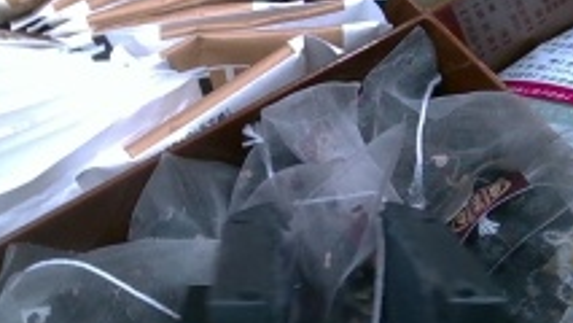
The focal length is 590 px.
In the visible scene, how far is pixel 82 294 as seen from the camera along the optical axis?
0.10m

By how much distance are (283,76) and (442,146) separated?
38 mm

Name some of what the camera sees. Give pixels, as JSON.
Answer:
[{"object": "clear crinkly tea bag", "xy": [321, 238]}]

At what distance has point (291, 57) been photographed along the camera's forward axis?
0.13m

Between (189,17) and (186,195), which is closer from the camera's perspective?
(186,195)

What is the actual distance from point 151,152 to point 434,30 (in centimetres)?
6.8

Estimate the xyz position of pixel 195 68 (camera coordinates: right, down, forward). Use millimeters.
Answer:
(-21, -21, 133)

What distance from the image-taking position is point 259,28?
13.8 cm

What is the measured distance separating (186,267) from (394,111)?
0.06 meters

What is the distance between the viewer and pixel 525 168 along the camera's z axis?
111 mm

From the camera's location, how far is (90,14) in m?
0.16

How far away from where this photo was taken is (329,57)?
0.13 metres

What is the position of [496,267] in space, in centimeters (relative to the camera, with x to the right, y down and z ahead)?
(3.8, 1.9, 10.5)

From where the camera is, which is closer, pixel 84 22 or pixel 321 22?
pixel 321 22

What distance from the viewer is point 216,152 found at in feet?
0.41

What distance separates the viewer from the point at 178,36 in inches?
5.43

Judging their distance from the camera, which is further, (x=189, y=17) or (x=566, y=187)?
(x=189, y=17)
